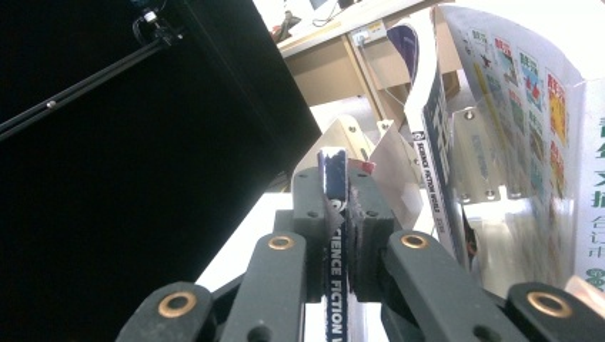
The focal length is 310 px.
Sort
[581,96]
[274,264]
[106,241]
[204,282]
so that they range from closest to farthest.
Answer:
[274,264], [581,96], [204,282], [106,241]

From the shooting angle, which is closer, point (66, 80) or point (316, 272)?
point (316, 272)

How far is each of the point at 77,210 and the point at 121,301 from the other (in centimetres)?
38.3

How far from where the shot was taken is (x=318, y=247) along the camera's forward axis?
0.263 ft

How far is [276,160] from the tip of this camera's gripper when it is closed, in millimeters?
1671

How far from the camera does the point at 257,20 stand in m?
1.35

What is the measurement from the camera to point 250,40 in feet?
4.58

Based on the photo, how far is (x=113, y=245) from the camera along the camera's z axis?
45.68 inches

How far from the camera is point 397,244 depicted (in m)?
0.07

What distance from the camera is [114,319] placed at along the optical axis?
1.15 meters

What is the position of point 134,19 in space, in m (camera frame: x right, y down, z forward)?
(-0.688, -0.627, 1.265)

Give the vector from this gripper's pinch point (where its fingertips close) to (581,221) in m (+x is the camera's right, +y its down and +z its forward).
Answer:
(0.109, 0.015, 0.018)

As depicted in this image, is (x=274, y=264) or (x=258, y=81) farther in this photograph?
(x=258, y=81)

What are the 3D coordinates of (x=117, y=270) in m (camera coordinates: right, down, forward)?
(-0.698, 0.373, 1.166)

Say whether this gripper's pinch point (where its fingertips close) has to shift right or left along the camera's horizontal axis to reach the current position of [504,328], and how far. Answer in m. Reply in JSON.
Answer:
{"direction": "right", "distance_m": 0.023}

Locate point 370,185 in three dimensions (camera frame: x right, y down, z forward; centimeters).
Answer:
(2.1, 0.4, 9.4)

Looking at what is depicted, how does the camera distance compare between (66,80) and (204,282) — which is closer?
(204,282)

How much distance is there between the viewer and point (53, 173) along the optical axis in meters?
1.04

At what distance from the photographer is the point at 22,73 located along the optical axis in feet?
3.29

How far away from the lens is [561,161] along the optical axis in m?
0.15

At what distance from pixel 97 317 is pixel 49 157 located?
58.8 centimetres

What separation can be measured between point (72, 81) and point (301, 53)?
3.536 ft

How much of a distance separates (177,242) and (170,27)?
92.4cm

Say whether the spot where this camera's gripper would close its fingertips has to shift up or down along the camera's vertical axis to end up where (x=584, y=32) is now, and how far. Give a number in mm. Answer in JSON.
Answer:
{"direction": "up", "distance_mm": 61}

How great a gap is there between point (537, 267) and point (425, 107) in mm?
197

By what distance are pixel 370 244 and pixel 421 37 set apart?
17.3 cm

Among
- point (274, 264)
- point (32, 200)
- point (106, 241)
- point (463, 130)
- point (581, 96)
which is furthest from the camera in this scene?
point (106, 241)
